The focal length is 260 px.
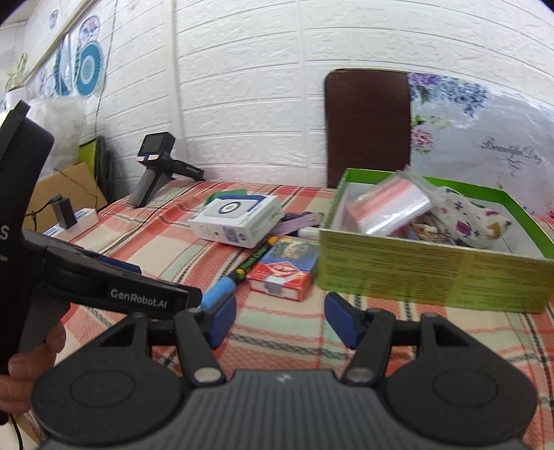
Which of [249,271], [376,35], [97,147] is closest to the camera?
[249,271]

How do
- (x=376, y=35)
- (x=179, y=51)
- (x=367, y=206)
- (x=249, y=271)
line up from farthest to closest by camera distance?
(x=179, y=51) > (x=376, y=35) > (x=367, y=206) > (x=249, y=271)

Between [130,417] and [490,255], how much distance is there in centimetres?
25.1

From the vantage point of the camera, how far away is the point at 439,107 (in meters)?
0.37

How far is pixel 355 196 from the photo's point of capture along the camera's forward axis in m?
0.40

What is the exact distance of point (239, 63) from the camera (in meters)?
0.47

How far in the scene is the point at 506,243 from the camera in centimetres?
28.7

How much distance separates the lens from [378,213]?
305 mm

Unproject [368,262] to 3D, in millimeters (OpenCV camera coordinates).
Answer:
(74, 20, 220)

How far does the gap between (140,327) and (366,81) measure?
0.51 metres

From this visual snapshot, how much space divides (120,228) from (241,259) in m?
0.28

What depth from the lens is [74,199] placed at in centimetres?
52.7

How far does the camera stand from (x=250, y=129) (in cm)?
54.1

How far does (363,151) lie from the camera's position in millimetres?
472

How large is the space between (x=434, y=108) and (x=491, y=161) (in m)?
0.16

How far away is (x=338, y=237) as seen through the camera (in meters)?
0.22

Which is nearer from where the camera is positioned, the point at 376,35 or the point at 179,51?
the point at 376,35

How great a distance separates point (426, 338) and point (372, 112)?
467 millimetres

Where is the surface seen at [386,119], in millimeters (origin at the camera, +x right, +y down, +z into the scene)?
(194, -228, 423)

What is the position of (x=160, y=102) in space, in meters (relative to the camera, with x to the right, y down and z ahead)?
(-0.333, -0.372, 0.568)

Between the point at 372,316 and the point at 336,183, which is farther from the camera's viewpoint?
the point at 336,183

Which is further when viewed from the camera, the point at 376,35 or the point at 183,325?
the point at 376,35

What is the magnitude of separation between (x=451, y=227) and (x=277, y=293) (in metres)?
0.23
